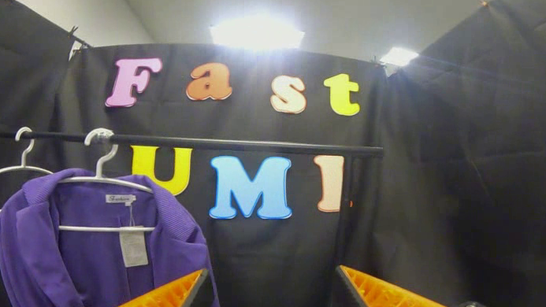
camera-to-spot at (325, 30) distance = 3.4 meters.
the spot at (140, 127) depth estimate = 1.2 meters.
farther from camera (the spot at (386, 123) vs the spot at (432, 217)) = The spot at (386, 123).
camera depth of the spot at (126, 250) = 0.4 meters.
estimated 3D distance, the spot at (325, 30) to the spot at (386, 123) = 2.8 meters.
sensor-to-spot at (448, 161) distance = 0.8 meters.
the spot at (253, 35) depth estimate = 3.7 meters.
